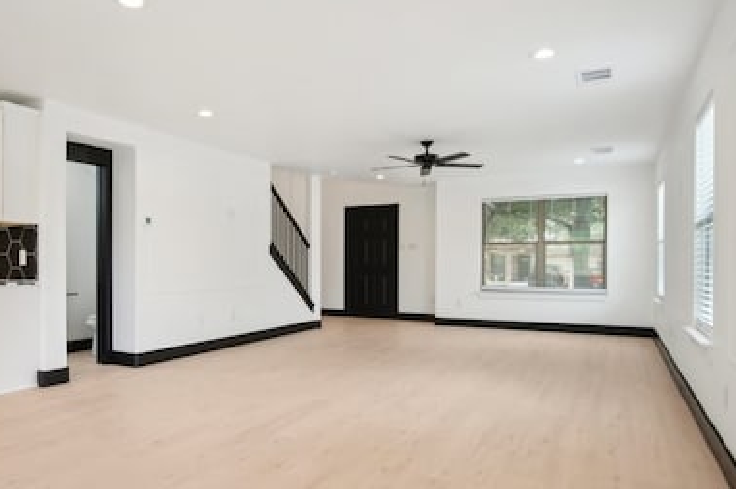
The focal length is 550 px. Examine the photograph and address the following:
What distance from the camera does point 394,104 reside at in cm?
533

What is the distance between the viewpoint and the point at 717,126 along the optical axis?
349 centimetres

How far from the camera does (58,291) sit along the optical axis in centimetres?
479

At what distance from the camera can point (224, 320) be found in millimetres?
7145

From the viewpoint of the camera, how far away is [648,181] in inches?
367

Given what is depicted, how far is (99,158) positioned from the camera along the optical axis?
5.77 meters

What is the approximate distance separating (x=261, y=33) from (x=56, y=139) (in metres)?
2.58

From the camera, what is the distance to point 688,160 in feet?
16.1

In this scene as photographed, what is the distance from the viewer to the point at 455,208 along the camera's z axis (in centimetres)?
1036

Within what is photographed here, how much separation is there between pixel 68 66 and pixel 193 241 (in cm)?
299

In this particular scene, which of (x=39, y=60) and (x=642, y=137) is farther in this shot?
(x=642, y=137)

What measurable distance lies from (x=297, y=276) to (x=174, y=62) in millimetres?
6113

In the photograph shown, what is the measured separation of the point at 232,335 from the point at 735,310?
5.71m

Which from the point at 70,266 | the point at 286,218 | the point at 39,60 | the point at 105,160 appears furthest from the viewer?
the point at 286,218

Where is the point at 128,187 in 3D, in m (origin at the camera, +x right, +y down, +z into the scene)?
(-2.66, -0.63, 5.85)

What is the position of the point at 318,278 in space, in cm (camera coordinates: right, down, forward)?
(-91, 60, 971)

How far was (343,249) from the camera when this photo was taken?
1166 centimetres

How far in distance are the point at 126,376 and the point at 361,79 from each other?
3584 mm

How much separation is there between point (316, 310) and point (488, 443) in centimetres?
624

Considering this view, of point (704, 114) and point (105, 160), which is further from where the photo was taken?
point (105, 160)

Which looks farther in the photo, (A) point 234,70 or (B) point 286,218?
(B) point 286,218

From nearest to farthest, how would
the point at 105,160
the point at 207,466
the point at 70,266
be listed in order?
the point at 207,466 → the point at 105,160 → the point at 70,266

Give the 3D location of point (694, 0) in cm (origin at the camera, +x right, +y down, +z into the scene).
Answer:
(179, -135, 342)
